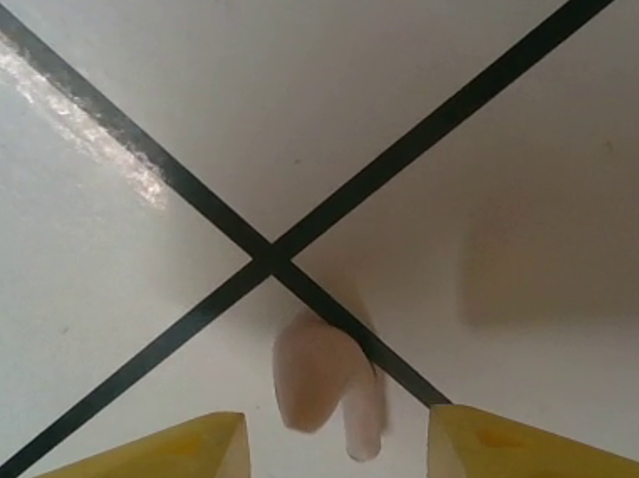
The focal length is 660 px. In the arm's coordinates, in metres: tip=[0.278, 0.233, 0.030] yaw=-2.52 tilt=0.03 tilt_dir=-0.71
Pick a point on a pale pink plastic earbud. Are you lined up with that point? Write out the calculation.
Pale pink plastic earbud: at (322, 376)
Spot straight below the gripper: (335, 396)
Error right in the image ≈ -0.002 m
Error up in the image ≈ 0.003 m
Image right, in the arm's axes = (cos(yaw), sin(yaw)) = (cos(-2.52), sin(-2.52)) = (-0.813, -0.582)
Image up, in the arm's axes = (-sin(yaw), cos(yaw)) = (0.582, -0.813)
Move = error right × image right + error up × image up = -0.002 × (-0.813, -0.582) + 0.003 × (0.582, -0.813) = (0.003, -0.001) m
Target = tip + move = (0.278, 0.233) + (0.003, -0.001) = (0.281, 0.232) m
Distance to move = √(0.003² + (-0.001)²) = 0.003 m
Lined up (within 0.02 m)? 0.003 < 0.02, so yes
